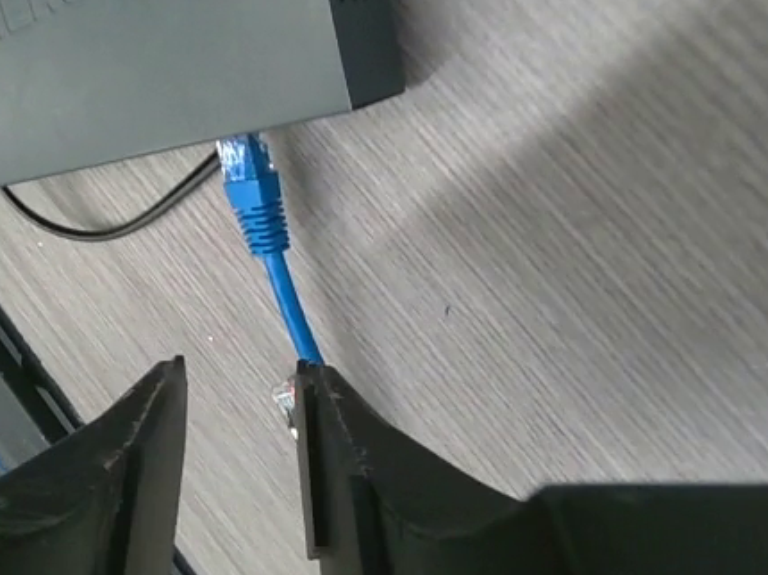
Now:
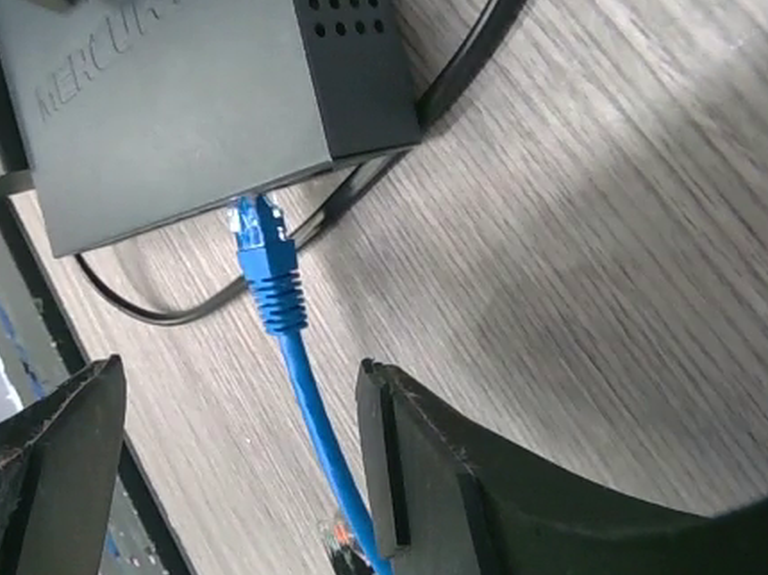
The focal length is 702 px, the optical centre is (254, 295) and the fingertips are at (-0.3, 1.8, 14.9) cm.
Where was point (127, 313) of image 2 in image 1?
[61, 236]
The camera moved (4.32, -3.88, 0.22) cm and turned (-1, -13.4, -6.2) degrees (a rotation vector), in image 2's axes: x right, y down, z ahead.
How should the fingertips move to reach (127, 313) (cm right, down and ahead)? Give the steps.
In image 1: (61, 236)
Lens distortion: small
Corrected for the turn = (61, 236) rotated by (1, 13.4, 6.2) degrees = (237, 215)
Disparity in x = 237 - 127 = 110 px
Pixels from centre = 237 - 254 = -17 px
Depth = (focal length * move right - pixels from centre * move ahead) / disparity = (702 * 4.32 - (-17) * 0.22) / 110 = (3032.64 - (-3.74)) / 110 = 3036.38 / 110 = 27.6 cm
Right of the camera = (x - centre x) * depth / focal length = (127 - 254) * 27.6 / 702 = -5.0 cm
Down from the camera = (y - centre y) * depth / focal length = (313 - 295) * 27.6 / 702 = 0.7 cm
From the fingertips = (right, down, depth) - fingertips = (-5.0, 0.7, 27.6) - (-0.3, 1.8, 14.9) = (-4.7, -1.1, 12.7) cm
Would closing now pinch that exact spot? no
